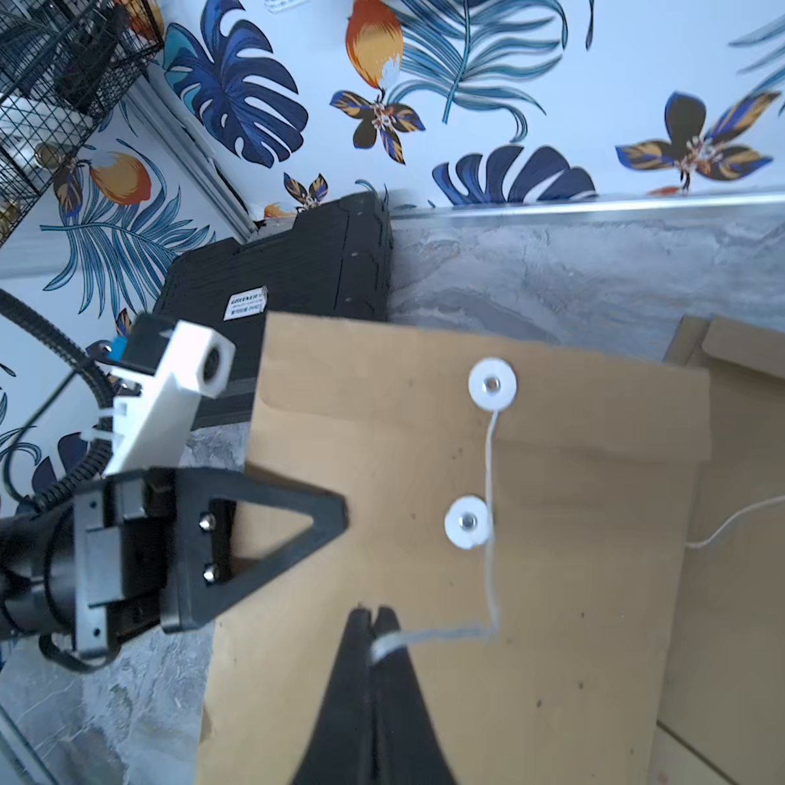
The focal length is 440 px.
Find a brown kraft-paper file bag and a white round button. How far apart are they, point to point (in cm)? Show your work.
Brown kraft-paper file bag: pixel (366, 423), depth ≈ 22.1 cm
White round button: pixel (493, 380), depth ≈ 21.7 cm
Difference in the image plane ≈ 6.6 cm
Depth difference = 22.1 - 21.7 = 0.4 cm
Straight-line distance = sqrt(difference in the image plane^2 + depth difference^2) = sqrt(6.6^2 + 0.4^2) = 6.6 cm
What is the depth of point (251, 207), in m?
0.83
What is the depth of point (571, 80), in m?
0.45
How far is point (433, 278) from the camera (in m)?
0.57
